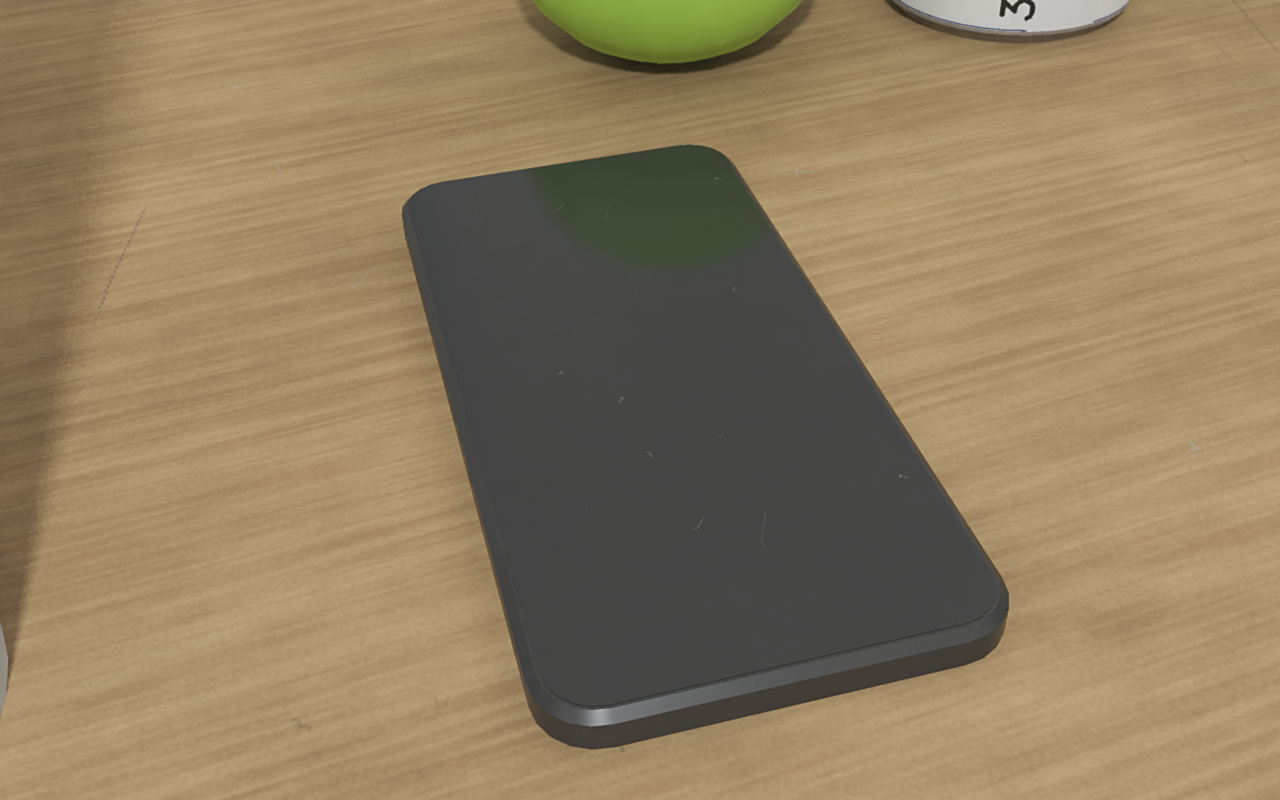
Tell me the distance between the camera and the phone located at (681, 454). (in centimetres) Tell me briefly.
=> I'd estimate 23.1 cm.
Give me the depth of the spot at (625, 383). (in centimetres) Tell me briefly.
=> 24.6 cm, roughly.
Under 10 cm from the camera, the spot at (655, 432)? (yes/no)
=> no
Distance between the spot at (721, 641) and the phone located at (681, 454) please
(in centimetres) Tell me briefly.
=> Roughly 4.0 cm in a straight line.
